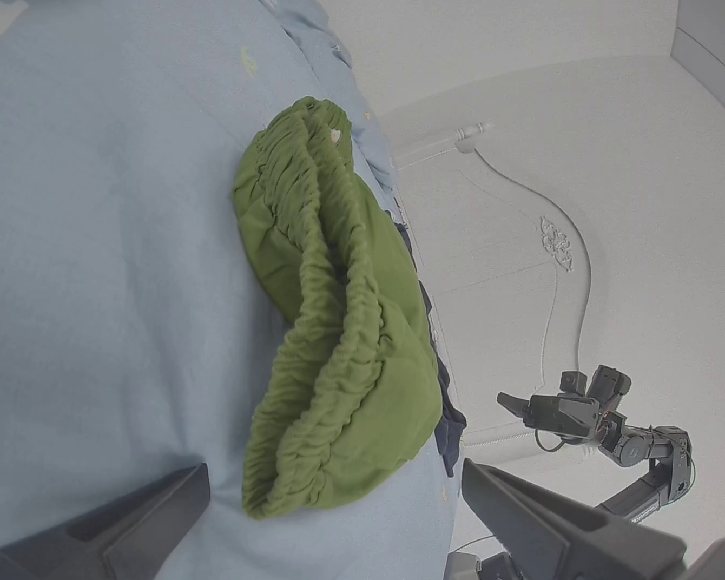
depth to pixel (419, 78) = 149.4 cm
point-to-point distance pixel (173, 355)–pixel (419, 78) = 196.2 cm
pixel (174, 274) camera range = 8.2 cm
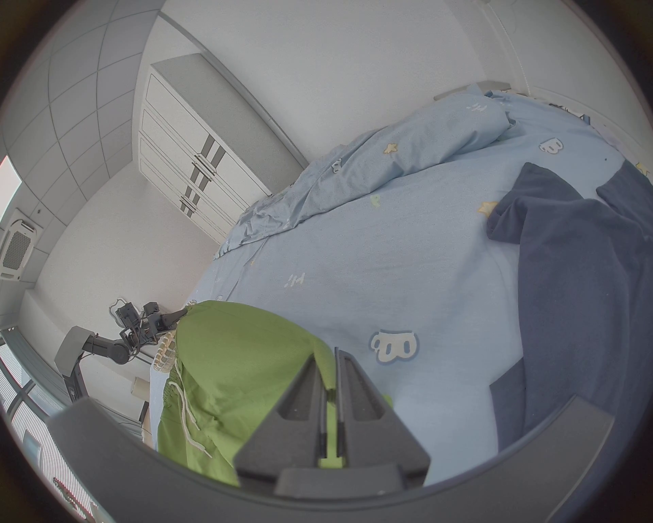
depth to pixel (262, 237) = 67.2 cm
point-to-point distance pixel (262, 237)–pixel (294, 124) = 116.6 cm
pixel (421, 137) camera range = 29.3 cm
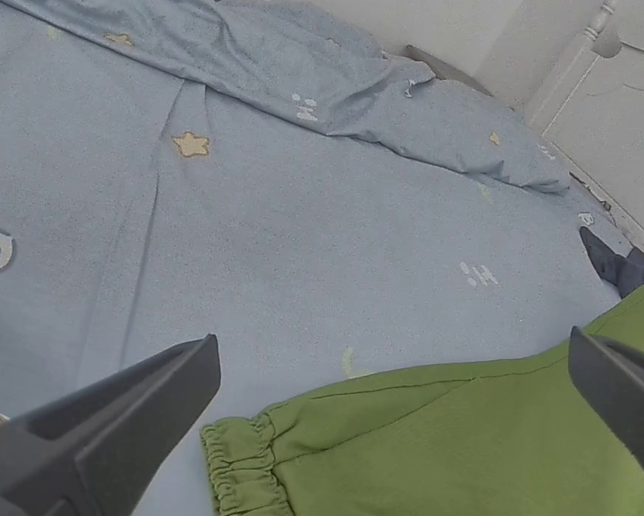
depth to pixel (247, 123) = 38.9 cm
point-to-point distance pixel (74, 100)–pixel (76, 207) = 12.2 cm
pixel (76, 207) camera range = 22.5 cm
